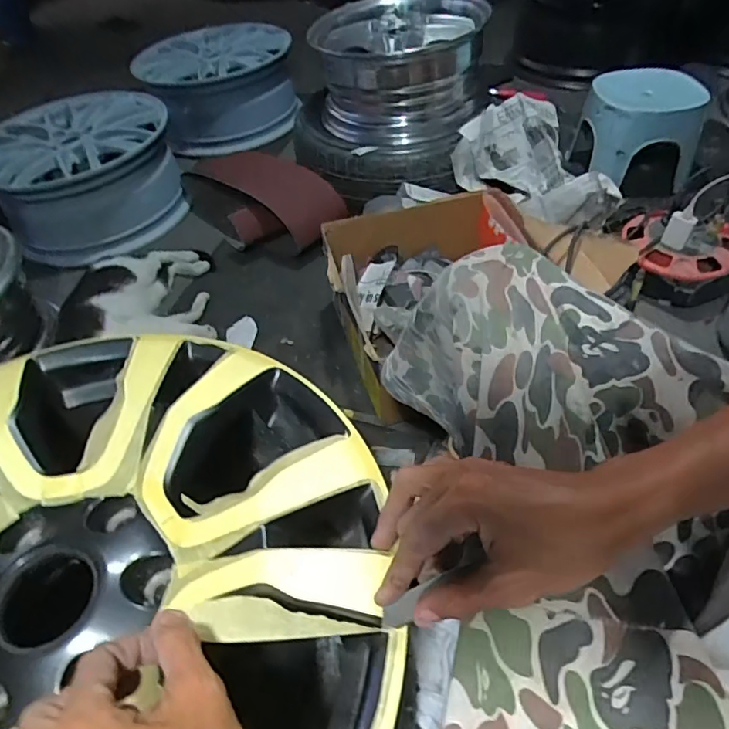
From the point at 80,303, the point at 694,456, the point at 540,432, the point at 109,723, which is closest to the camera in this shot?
the point at 109,723

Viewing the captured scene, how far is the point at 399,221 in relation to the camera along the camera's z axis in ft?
3.343

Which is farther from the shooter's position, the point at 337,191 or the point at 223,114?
the point at 223,114

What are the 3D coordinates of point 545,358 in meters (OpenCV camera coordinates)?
(0.134, -0.004, 0.393)

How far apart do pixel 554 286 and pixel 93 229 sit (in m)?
1.252

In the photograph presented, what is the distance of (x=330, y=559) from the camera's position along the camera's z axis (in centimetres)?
35.4

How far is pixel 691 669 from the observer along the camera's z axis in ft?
0.944

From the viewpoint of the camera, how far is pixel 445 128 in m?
1.227

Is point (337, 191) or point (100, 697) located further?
point (337, 191)

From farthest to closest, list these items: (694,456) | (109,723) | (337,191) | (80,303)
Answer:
(337,191)
(80,303)
(694,456)
(109,723)

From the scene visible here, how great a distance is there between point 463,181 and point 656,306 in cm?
50.9

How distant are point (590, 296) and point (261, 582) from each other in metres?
0.323

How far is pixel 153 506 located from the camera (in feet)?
1.352

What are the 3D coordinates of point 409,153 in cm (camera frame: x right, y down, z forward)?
(10.3, -48.0, 120.6)

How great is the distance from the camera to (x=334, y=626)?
12.91 inches

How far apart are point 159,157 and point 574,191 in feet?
3.166

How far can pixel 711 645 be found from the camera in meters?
0.303

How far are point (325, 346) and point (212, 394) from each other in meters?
0.579

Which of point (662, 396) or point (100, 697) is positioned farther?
point (662, 396)

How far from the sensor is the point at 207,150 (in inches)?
64.25

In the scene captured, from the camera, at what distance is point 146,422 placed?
17.70 inches

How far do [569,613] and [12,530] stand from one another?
0.416 metres

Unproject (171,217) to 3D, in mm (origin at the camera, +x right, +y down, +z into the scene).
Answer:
(-520, -395, 1426)
